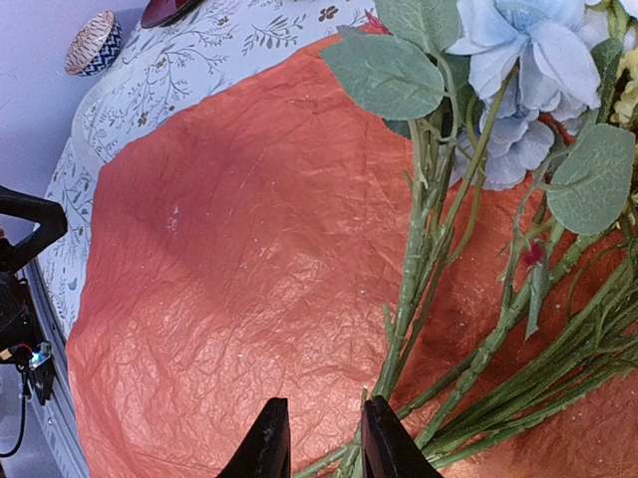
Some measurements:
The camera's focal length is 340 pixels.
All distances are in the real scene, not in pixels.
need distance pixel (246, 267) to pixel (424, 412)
~4.8 in
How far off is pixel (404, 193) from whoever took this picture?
~6.2 in
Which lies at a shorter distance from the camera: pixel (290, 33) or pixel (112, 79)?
Pixel (290, 33)
